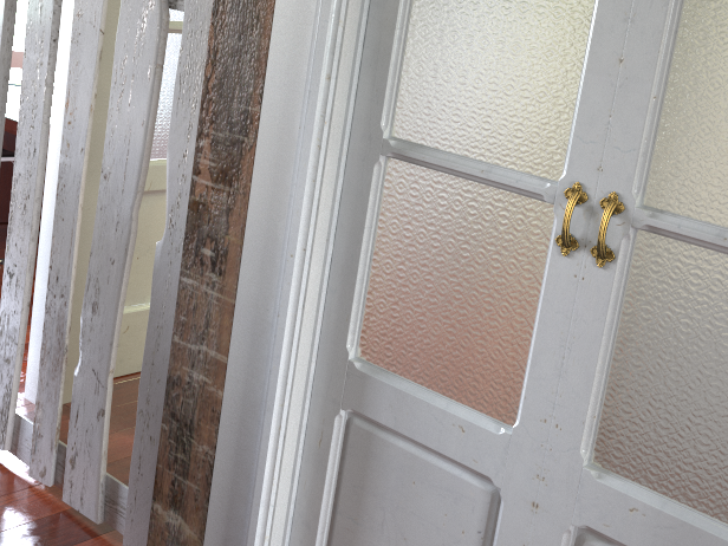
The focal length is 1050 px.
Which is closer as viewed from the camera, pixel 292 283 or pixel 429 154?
pixel 429 154

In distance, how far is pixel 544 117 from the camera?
1.70 m

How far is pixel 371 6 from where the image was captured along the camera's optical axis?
188cm

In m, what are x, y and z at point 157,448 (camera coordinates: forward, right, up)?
(2.43, -0.47, -0.39)

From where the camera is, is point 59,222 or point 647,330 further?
point 59,222

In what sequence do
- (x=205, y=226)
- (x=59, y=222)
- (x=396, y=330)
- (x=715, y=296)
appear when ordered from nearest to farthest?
(x=715, y=296) < (x=396, y=330) < (x=205, y=226) < (x=59, y=222)

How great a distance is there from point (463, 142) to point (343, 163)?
27cm

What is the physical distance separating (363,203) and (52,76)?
1053mm

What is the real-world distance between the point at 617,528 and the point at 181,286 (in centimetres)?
103

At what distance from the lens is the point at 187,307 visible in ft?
7.35

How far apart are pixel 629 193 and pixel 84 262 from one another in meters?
2.00

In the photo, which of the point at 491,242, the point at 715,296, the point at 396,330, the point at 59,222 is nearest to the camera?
the point at 715,296

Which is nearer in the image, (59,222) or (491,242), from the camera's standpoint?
(491,242)

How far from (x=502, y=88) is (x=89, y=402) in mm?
1382

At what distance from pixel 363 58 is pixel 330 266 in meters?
0.40

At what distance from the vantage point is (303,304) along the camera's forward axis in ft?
6.62

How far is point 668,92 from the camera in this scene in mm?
1556

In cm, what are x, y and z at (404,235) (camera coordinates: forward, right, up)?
(192, 7, 7)

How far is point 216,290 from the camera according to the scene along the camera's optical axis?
7.14 ft

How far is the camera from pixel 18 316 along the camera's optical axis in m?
2.75

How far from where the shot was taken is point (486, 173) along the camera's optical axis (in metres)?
1.77

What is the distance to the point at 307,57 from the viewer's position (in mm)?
1936

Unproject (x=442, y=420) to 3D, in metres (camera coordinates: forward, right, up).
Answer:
(1.89, 0.14, -0.26)
